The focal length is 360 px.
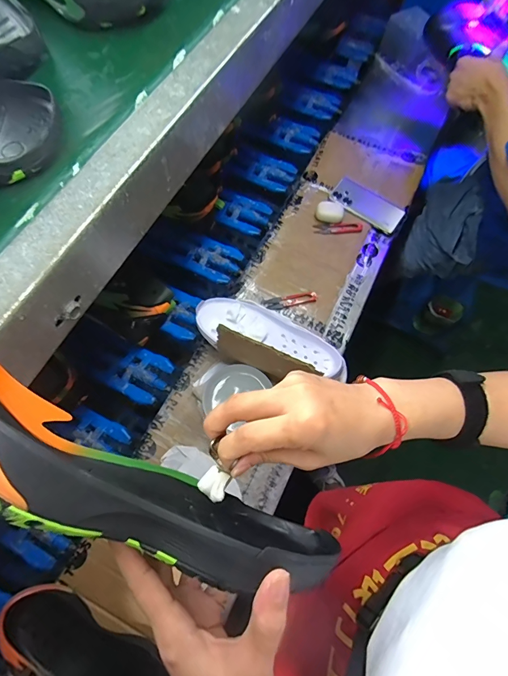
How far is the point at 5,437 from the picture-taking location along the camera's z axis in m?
0.167

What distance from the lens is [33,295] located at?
0.890 ft

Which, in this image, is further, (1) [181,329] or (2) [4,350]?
(1) [181,329]

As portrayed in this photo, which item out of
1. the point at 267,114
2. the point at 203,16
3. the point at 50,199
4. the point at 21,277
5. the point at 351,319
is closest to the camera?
the point at 21,277

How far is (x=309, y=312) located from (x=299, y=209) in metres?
0.243

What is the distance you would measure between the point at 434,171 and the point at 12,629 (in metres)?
1.305

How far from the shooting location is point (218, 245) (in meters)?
0.777

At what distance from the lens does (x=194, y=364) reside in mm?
638

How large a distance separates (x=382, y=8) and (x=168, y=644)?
1.575 meters

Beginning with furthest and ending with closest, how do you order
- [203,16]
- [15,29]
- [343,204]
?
[343,204] → [203,16] → [15,29]

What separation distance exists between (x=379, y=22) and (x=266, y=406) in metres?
1.434

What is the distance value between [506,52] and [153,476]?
3.059 feet

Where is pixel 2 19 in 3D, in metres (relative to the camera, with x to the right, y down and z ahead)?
(-0.247, -0.313, 0.357)

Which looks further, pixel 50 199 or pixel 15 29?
pixel 15 29

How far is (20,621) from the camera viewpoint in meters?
0.469

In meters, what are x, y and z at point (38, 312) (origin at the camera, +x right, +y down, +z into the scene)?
(-0.169, -0.020, 0.285)

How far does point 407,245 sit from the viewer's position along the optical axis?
0.964 metres

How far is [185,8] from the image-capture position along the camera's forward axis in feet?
1.345

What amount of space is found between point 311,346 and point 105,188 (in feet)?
1.328

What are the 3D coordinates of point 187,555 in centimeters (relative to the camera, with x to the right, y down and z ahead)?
(-3.7, 12.2, 20.4)

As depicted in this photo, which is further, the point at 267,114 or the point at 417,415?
the point at 267,114

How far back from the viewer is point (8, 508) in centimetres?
16.4

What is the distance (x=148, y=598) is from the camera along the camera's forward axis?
222 mm
